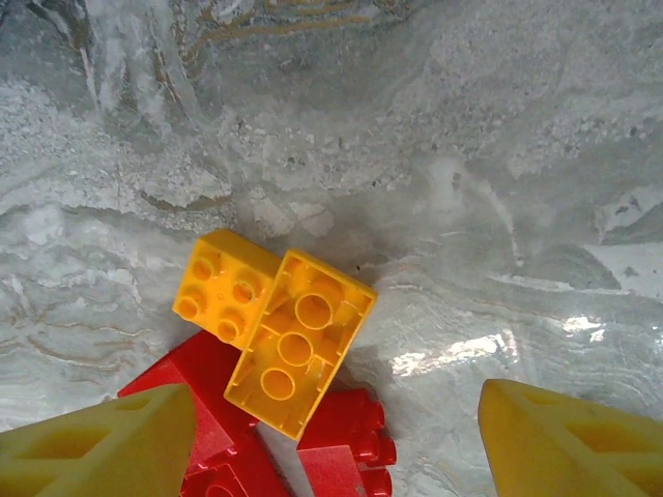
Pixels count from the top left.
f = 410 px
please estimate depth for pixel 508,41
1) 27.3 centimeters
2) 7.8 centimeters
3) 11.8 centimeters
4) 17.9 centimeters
3)

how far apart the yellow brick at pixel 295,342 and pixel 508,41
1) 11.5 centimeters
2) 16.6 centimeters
1)

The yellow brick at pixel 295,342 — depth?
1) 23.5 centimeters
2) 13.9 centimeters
2)

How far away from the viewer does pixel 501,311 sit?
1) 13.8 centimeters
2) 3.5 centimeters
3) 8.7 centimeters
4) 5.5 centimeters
1)

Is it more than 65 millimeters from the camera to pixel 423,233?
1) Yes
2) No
1)

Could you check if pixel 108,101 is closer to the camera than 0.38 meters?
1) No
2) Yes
2)

